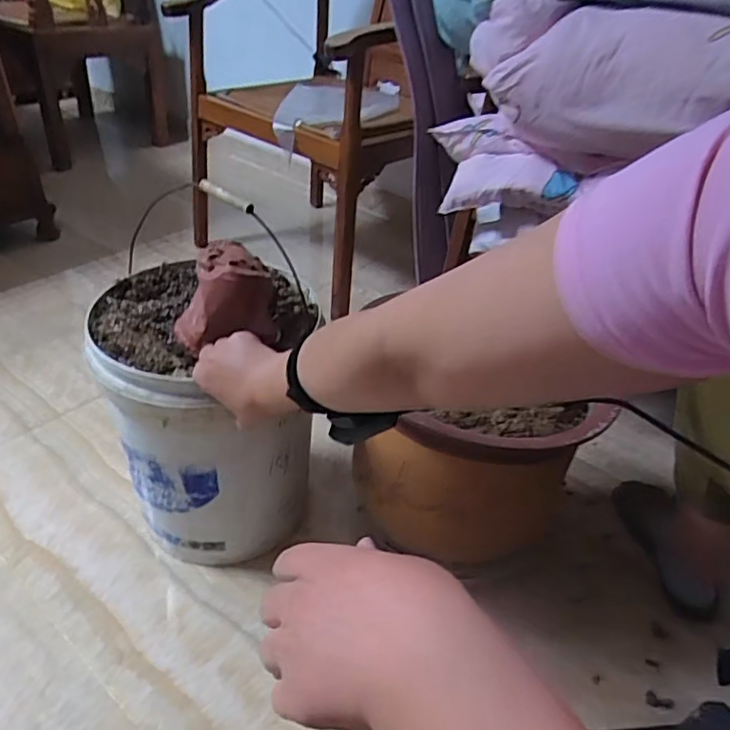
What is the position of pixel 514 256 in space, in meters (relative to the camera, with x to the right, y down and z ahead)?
(0.084, -0.061, 0.339)

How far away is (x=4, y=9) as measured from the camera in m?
2.055

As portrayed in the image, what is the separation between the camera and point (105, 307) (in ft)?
2.689

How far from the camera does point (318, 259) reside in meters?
1.866

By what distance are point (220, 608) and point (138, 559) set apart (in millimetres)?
164

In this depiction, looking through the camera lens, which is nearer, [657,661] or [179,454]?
[179,454]

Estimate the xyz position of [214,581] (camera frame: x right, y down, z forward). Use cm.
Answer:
(-22.7, 32.6, 90.7)

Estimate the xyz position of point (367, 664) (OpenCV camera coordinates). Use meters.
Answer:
(0.001, 0.128, 0.257)

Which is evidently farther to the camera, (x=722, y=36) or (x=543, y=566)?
(x=543, y=566)

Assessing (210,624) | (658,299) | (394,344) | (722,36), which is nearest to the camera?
(658,299)

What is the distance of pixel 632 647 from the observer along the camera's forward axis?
885mm

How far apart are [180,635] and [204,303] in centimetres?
47.0

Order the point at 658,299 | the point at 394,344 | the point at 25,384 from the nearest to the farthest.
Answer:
the point at 658,299
the point at 394,344
the point at 25,384

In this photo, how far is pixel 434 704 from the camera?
0.237 meters

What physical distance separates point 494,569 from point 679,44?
0.771 meters

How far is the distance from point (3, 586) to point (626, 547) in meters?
0.990

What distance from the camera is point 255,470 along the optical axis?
84.4cm

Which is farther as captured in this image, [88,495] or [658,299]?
[88,495]

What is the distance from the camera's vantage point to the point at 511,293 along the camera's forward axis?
34.0 centimetres

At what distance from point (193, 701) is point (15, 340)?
39.49 inches

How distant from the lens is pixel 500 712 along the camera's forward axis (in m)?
0.231

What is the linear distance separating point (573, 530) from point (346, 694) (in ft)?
2.849

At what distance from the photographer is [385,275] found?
181.7cm
